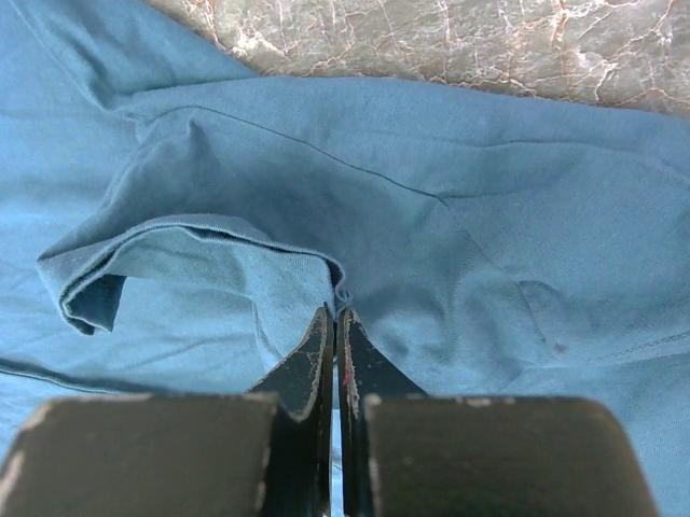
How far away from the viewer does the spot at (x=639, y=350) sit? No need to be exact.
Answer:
14 centimetres.
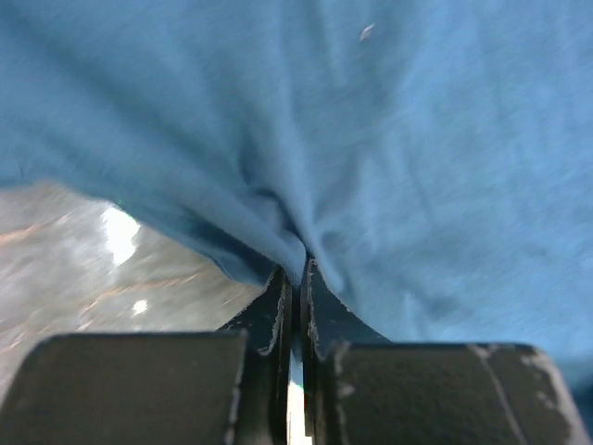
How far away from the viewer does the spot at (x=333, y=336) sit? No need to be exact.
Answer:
8 centimetres.
